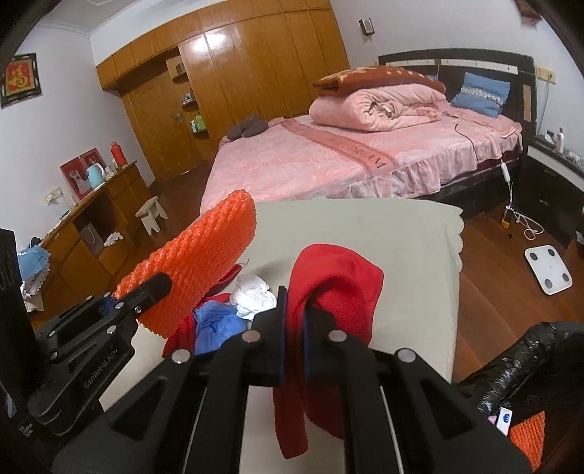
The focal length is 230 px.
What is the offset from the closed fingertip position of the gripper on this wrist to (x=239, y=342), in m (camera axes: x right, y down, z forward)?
(-0.020, 0.001, -0.055)

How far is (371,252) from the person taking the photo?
0.30m

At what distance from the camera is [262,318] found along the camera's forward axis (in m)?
0.09

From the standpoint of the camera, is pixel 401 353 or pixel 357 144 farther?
pixel 357 144

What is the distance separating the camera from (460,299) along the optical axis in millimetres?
647

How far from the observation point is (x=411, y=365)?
0.06 metres

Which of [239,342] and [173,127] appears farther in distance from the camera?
[173,127]

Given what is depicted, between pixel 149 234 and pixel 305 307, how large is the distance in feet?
7.39

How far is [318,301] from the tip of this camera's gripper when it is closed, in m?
0.02

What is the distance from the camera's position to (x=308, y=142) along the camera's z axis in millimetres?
1030

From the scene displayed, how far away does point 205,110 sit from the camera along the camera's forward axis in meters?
2.52

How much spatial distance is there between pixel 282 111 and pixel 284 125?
1.48 meters

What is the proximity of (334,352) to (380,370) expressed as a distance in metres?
0.02

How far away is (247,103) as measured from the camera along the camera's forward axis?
2613 mm

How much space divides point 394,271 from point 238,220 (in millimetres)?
206

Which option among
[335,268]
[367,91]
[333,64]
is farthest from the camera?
[333,64]

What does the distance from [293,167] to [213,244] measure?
0.69 metres

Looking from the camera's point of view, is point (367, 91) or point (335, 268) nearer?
point (335, 268)

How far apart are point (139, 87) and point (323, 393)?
4184mm

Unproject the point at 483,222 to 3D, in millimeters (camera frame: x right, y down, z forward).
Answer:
(1025, -87, 874)

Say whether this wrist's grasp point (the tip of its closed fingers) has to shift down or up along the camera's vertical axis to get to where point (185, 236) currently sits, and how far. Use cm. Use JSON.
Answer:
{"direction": "up", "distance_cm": 3.9}

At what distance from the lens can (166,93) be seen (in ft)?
8.36

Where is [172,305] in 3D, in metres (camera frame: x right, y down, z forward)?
(-0.096, 0.053, 0.155)

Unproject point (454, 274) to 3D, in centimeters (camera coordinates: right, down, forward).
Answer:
(22.8, 5.0, 25.2)

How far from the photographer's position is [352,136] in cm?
93.9

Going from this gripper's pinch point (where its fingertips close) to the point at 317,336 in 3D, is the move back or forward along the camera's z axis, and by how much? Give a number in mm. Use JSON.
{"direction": "back", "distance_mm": 48}

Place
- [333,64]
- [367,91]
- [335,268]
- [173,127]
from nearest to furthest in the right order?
1. [335,268]
2. [367,91]
3. [333,64]
4. [173,127]
